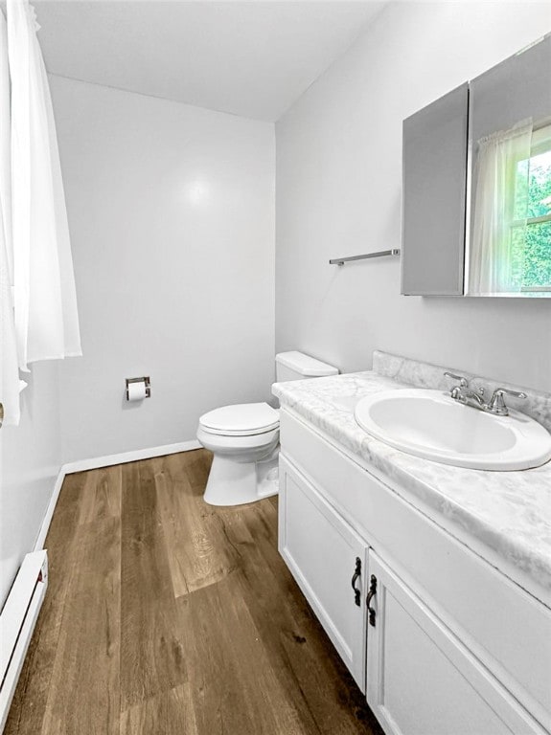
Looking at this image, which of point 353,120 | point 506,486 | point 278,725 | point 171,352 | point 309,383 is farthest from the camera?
point 171,352

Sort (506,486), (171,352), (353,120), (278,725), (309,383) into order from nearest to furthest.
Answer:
(506,486), (278,725), (309,383), (353,120), (171,352)

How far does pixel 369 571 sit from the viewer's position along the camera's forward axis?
3.18 ft

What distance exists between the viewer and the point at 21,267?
50.9 inches

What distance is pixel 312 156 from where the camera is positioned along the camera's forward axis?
2234 mm

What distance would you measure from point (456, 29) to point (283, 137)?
1479 millimetres

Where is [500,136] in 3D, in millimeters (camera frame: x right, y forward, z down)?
(650, 1124, -668)

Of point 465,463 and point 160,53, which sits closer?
point 465,463

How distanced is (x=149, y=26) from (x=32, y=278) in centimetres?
129

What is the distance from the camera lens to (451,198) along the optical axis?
4.22ft

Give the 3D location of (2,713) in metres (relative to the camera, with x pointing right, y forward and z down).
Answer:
(-0.71, 1.01, 0.90)

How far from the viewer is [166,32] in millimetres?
1774

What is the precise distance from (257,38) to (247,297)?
1421 millimetres

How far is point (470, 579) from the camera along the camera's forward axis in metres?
0.67

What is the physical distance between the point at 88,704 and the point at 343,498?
36.0 inches

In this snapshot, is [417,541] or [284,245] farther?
[284,245]

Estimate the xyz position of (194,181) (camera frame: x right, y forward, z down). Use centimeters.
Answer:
(-53, 252, -120)

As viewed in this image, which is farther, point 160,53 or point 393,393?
point 160,53

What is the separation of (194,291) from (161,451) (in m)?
1.12

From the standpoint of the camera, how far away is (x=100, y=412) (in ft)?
8.12

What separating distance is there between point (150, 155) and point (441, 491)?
8.22 ft

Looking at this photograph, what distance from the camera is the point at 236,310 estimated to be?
2770mm

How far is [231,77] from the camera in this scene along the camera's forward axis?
213cm
